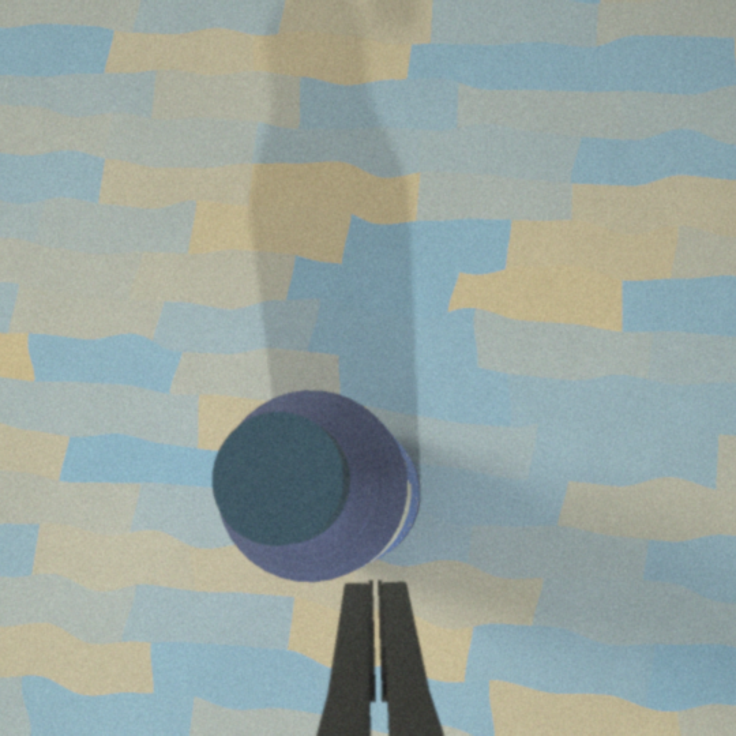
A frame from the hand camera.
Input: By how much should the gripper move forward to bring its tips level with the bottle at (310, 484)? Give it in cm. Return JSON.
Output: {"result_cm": 2.9}
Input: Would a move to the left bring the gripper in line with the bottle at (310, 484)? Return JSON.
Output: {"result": true}
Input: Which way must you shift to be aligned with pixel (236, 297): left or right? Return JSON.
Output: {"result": "left"}
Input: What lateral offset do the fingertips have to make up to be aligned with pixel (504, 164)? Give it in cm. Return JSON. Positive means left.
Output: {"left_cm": -5.4}
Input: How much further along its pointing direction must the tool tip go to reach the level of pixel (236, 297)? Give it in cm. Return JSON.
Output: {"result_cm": 19.6}
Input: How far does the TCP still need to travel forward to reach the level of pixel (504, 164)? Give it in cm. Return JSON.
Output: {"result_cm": 21.0}
